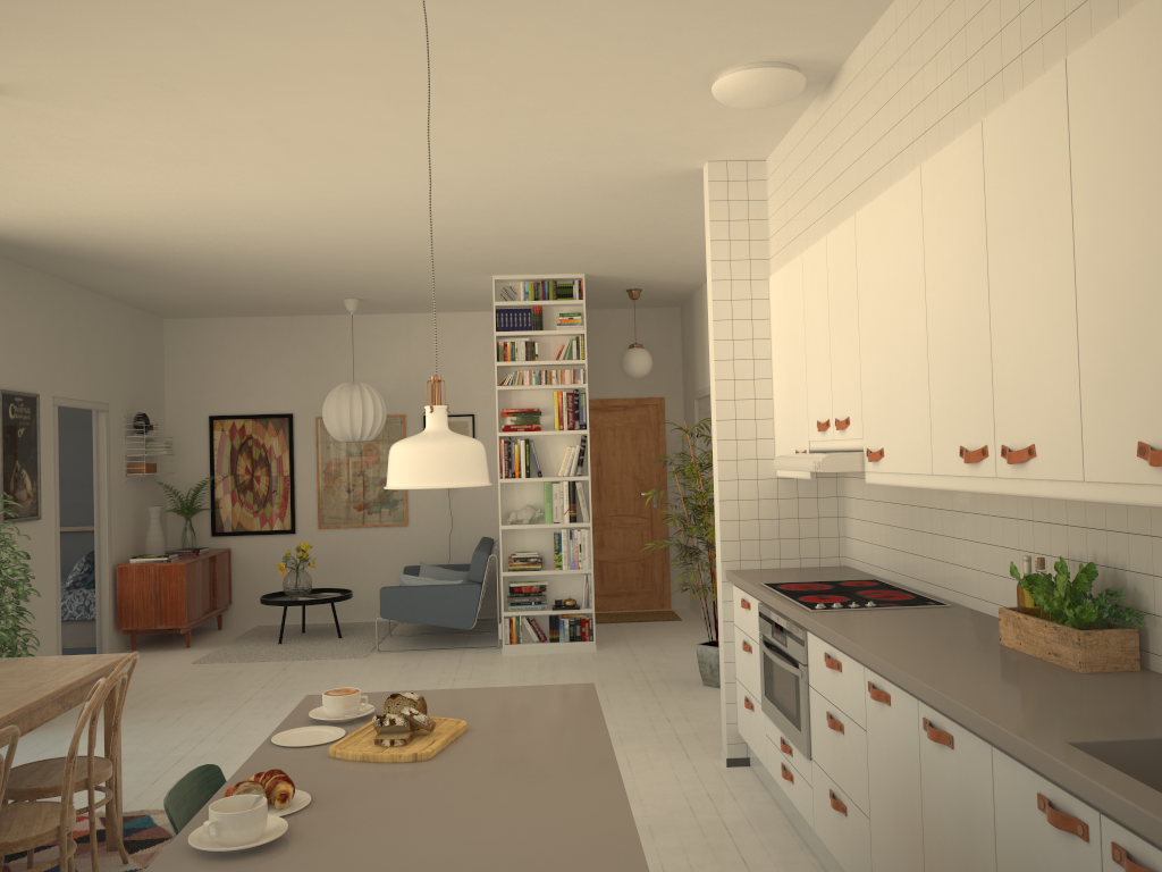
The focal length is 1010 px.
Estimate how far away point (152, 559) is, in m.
8.30
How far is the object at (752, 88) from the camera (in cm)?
378.3
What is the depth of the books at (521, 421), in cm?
783.9
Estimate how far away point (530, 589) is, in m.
7.77
